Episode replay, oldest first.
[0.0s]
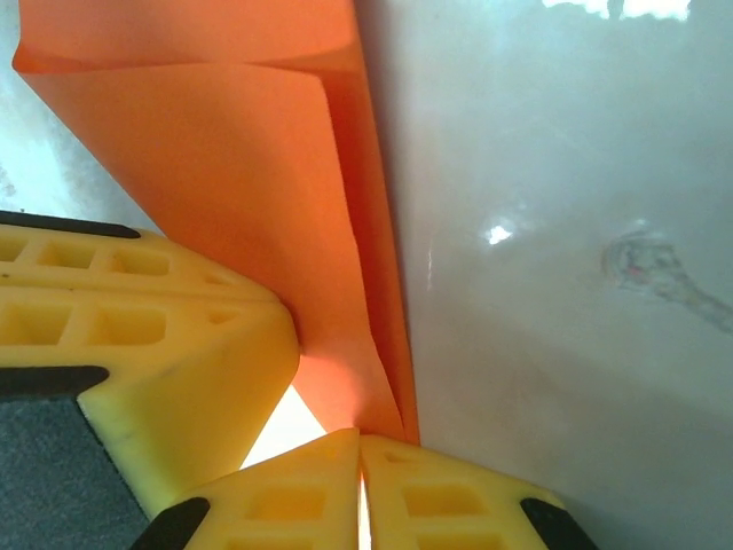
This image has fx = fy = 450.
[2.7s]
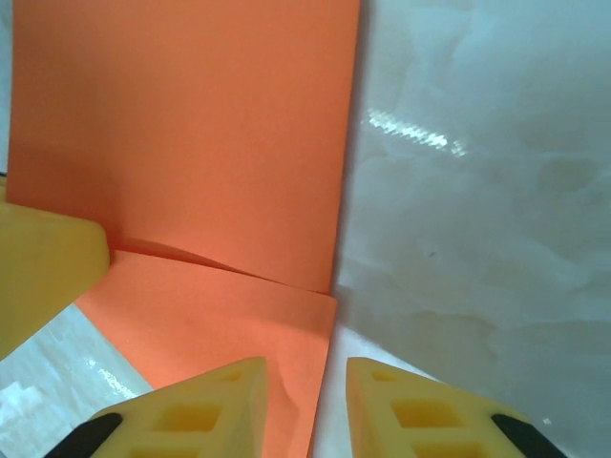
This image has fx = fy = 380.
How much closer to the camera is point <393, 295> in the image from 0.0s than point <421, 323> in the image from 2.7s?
0.029m
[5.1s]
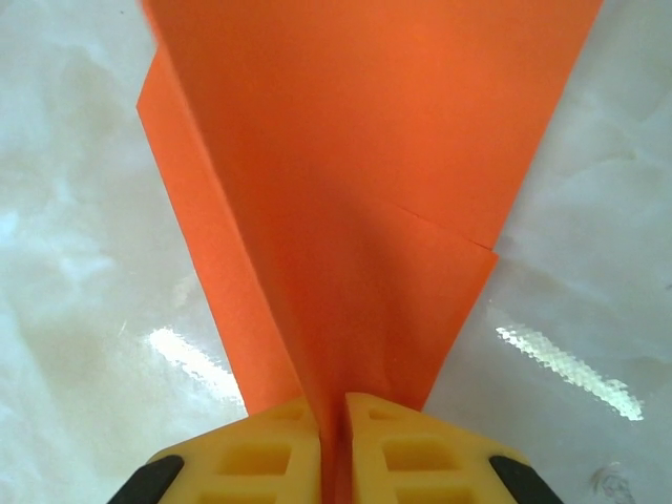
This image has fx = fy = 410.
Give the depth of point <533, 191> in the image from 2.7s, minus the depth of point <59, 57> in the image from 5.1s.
-0.027m
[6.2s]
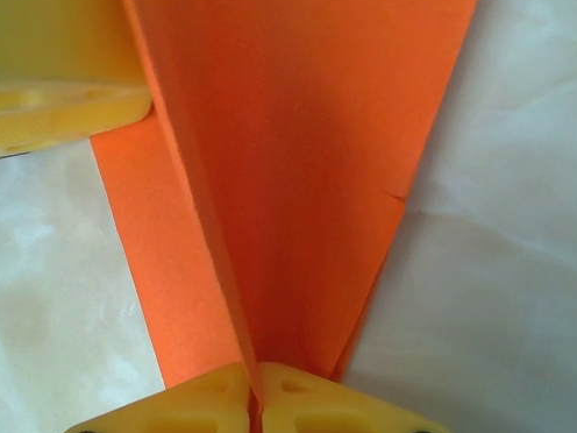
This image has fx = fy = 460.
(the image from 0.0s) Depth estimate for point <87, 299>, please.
0.070m
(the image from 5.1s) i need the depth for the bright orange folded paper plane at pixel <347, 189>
0.093m
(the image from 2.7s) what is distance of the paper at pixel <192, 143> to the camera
0.112m
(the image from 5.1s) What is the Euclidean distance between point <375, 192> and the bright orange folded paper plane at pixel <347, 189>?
0.007m
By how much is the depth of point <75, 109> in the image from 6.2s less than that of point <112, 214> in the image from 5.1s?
0.031m
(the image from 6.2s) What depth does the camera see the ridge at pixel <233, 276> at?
0.095m
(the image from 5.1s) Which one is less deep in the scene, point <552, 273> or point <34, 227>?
point <552, 273>
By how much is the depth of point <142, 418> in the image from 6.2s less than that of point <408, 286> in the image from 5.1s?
0.024m
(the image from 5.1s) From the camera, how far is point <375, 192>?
0.092m
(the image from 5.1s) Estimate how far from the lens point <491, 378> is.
0.088m
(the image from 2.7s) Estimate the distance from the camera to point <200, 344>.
0.125m
